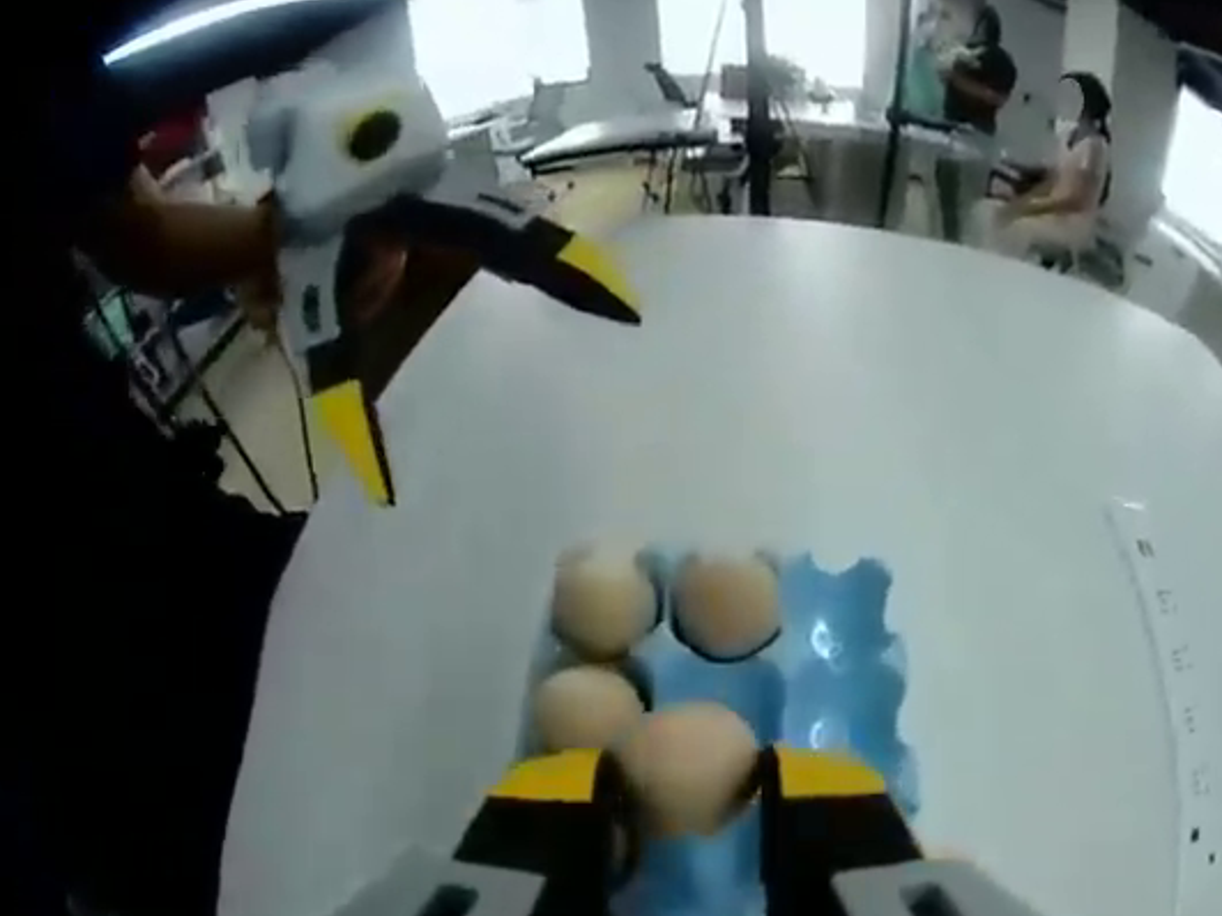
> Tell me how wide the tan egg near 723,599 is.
Something like 4.0cm.
